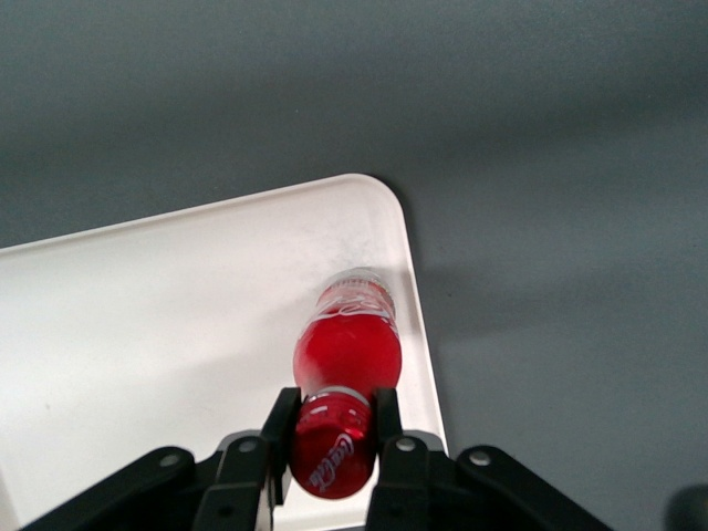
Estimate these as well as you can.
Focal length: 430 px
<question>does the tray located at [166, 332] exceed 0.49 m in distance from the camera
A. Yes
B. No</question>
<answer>B</answer>
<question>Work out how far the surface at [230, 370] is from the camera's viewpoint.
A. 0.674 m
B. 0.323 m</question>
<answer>B</answer>
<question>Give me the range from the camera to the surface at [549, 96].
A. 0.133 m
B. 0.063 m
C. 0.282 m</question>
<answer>C</answer>
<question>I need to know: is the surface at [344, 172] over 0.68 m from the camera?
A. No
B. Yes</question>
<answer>A</answer>
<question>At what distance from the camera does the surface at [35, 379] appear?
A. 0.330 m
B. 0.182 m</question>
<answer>A</answer>
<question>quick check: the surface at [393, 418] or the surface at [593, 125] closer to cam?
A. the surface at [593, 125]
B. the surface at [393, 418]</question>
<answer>B</answer>
